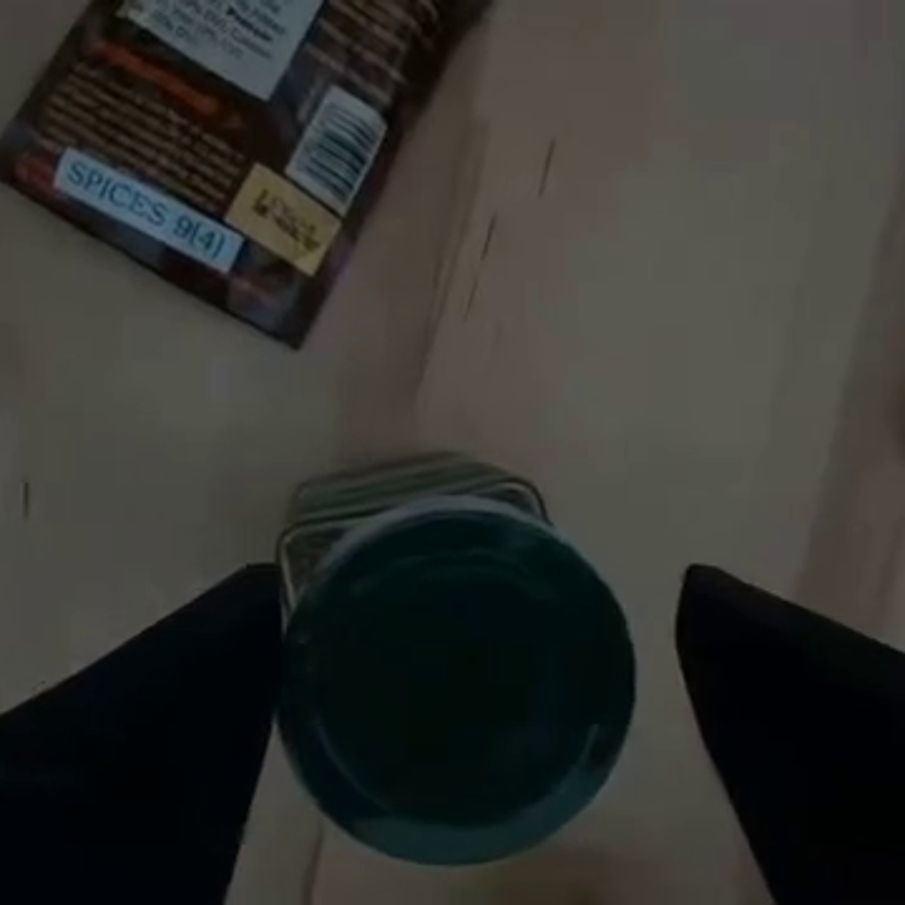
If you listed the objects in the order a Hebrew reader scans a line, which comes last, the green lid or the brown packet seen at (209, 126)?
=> The brown packet
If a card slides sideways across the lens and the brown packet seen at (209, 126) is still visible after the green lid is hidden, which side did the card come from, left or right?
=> Right
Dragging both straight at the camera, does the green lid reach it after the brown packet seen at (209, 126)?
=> No
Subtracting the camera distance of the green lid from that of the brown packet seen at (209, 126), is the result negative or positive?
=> Positive
